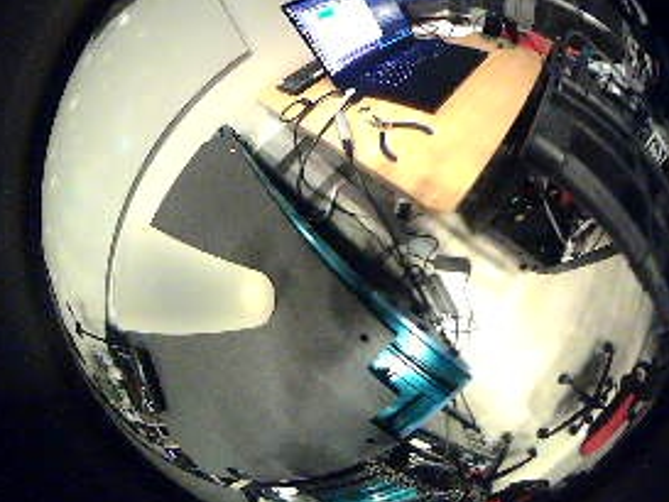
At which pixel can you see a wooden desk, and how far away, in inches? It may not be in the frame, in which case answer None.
column 474, row 118, 7.5 in
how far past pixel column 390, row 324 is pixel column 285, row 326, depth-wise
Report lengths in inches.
1.4
